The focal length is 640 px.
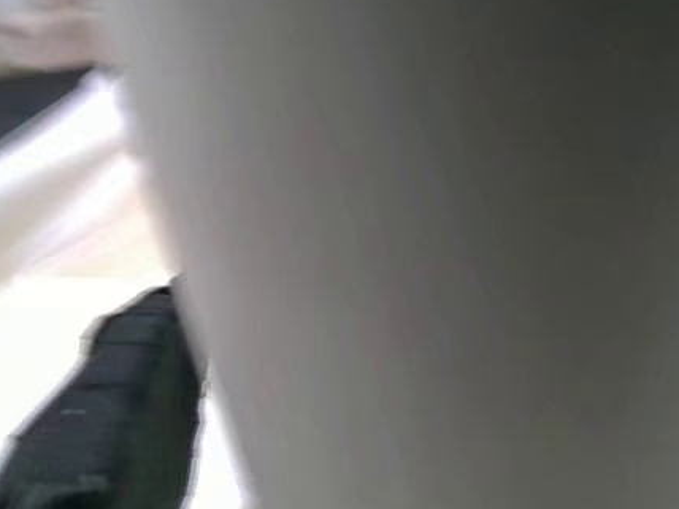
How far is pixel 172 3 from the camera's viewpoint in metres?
0.047

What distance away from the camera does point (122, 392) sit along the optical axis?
0.067 metres

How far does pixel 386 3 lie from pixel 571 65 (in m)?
0.013

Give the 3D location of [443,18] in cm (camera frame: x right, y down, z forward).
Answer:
(0.7, -1.6, 4.2)

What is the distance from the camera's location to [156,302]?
84 mm

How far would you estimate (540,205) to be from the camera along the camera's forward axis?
0.048 m

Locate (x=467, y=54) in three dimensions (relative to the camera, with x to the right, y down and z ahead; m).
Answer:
(0.009, -0.013, 0.043)

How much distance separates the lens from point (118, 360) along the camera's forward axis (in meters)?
0.072

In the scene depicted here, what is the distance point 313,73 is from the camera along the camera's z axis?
45 mm

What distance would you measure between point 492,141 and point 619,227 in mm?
12

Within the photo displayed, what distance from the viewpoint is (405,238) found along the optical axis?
0.050 m

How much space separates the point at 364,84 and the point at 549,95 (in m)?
0.013

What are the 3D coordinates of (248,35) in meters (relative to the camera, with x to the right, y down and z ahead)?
(-0.006, -0.016, 0.045)

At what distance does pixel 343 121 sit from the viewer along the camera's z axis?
46mm

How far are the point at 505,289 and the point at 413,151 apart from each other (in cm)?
1.4

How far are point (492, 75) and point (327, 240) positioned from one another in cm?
1.8

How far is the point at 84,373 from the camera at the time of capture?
0.232 ft
